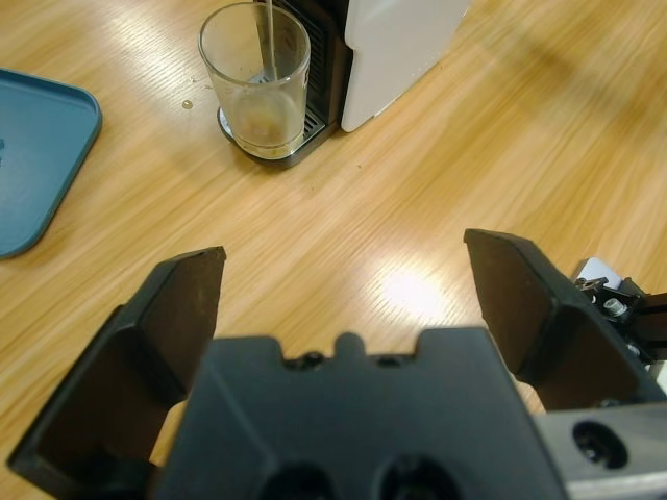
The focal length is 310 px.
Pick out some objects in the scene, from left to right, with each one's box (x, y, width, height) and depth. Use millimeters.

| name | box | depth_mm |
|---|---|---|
| blue tray | [0, 69, 102, 188] | 277 |
| clear glass cup | [199, 2, 112, 157] | 273 |
| black and white coffee machine | [253, 0, 216, 168] | 234 |

